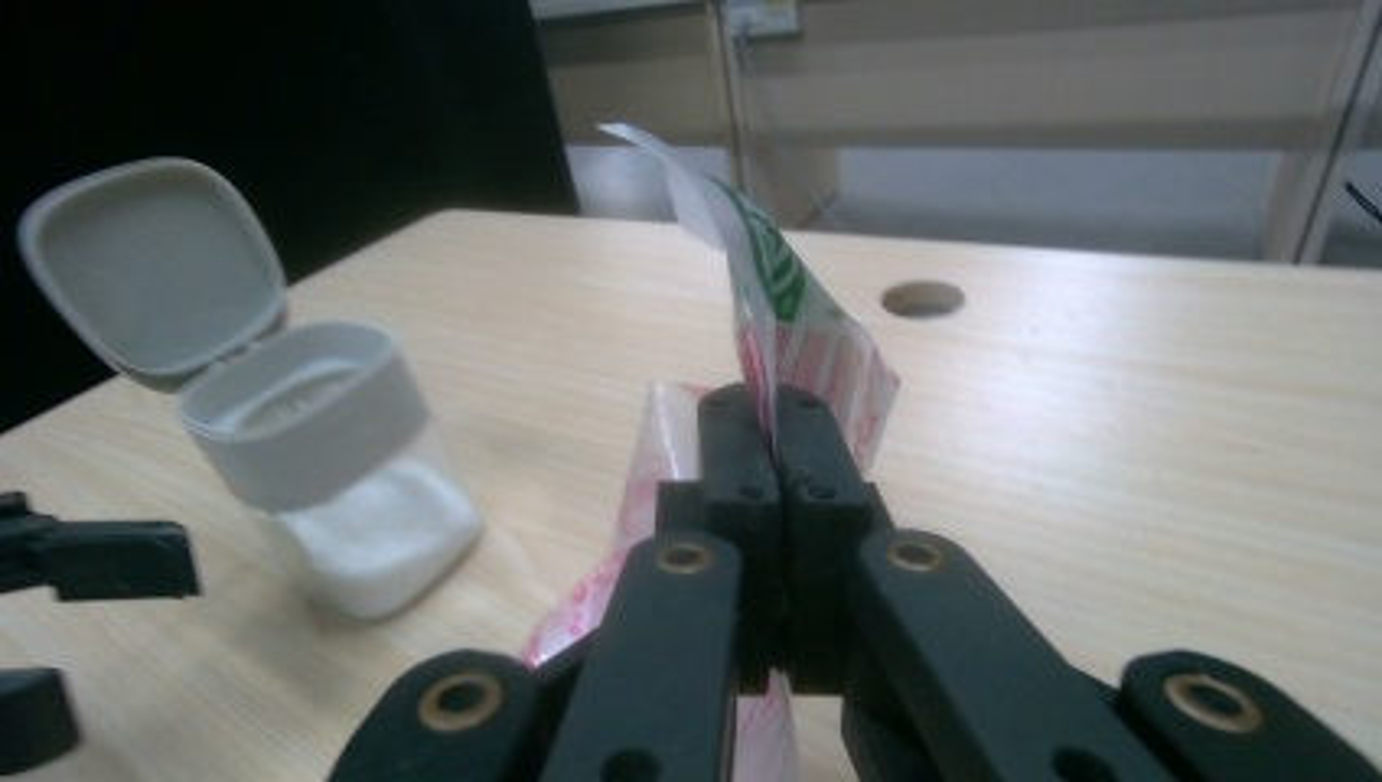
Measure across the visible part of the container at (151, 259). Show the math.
True size ≈ 19.9 cm
Opposite edges: (91, 172), (442, 571)
Size in the image = √((442 − 91)² + (571 − 172)²) = 531 px
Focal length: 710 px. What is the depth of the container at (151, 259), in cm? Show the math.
Distance from the camera = focal length × true size ÷ size in the image = 710 × 19.9 ÷ 531 = 26.6 cm
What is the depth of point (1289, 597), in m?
0.237
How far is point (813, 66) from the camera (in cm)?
169.2
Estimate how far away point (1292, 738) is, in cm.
4.9
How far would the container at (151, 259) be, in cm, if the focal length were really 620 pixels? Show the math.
Distance from the camera = focal length × true size ÷ size in the image = 620 × 19.9 ÷ 531 = 23.2 cm
